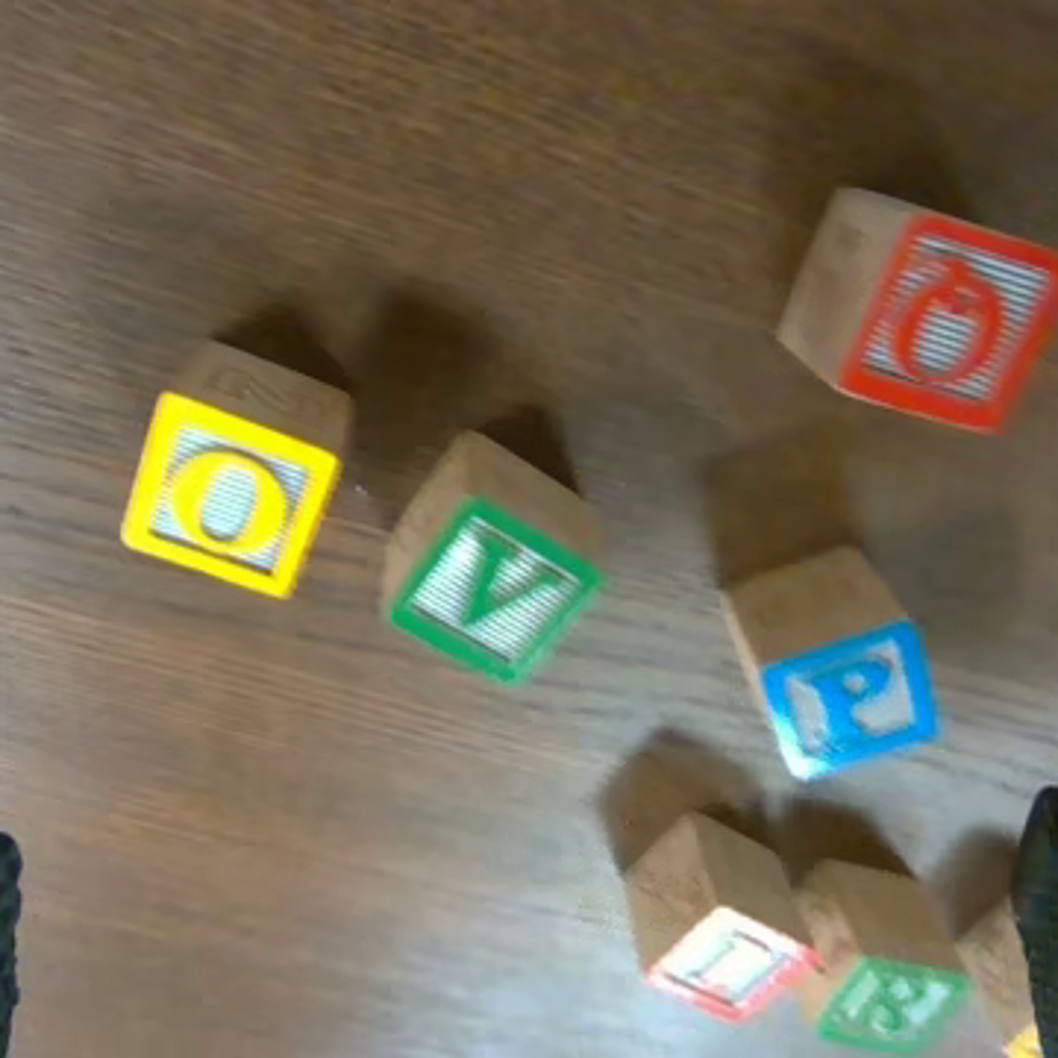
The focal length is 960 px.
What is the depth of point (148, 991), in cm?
26.2
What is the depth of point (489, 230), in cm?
17.1
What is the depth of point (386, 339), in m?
0.180
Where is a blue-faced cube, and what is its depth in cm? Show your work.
Location: (827, 636)
Endpoints: (802, 563), (866, 755)
Apparent span = sqrt((866 - 802)^2 + (755 - 563)^2) = 202 px
Physical span: about 4.0 cm
Distance = focal length * physical span / apparent span = 960 * 4.0 / 202 = 19.0 cm
